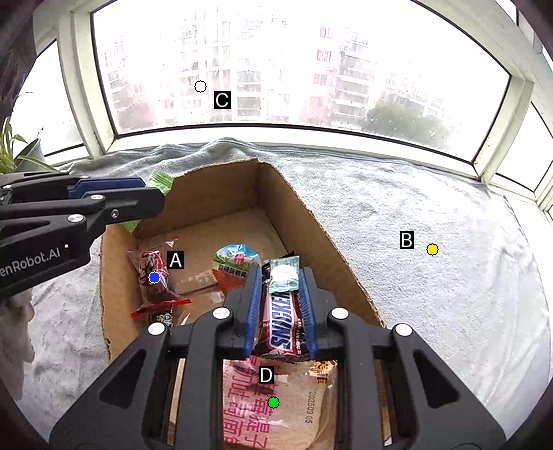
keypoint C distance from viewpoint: 27.8 centimeters
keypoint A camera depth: 14.2 centimeters
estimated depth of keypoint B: 22.0 centimeters
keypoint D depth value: 9.1 centimeters
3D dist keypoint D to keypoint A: 12.3 centimeters
